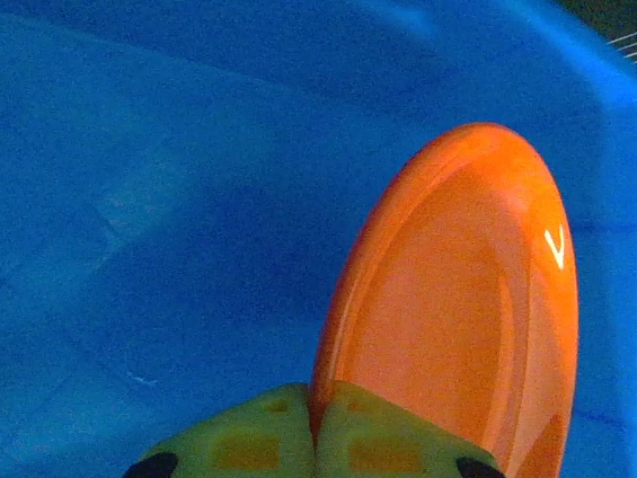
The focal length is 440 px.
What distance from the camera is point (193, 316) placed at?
6.61 inches

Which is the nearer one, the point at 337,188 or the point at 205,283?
the point at 205,283

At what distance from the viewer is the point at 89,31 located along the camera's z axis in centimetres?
14.1

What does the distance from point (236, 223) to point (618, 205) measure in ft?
0.602

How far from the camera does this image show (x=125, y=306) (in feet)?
0.499

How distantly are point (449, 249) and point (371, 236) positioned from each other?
0.065 metres

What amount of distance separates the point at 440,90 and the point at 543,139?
0.077 m

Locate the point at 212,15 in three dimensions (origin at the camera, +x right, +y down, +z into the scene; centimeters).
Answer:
(-3.3, -6.9, 13.5)

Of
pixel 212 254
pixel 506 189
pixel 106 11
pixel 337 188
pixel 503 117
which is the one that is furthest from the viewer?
pixel 503 117

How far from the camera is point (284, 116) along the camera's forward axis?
194mm

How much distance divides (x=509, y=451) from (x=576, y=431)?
83mm

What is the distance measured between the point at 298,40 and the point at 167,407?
141 mm

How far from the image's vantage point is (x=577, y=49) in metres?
0.167

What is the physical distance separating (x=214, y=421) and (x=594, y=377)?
8.54 inches

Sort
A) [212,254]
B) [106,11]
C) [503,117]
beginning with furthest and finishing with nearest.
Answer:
1. [503,117]
2. [212,254]
3. [106,11]

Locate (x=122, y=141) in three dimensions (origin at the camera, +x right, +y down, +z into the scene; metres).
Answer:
(-0.069, -0.034, 0.152)

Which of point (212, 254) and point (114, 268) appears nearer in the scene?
point (114, 268)

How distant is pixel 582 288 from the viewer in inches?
8.83

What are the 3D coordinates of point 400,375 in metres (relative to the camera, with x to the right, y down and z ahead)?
(0.025, 0.042, 0.134)

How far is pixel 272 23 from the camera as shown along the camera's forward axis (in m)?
0.141

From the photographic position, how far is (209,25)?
141 millimetres

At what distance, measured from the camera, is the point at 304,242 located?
20.2 centimetres

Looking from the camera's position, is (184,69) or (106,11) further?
(184,69)
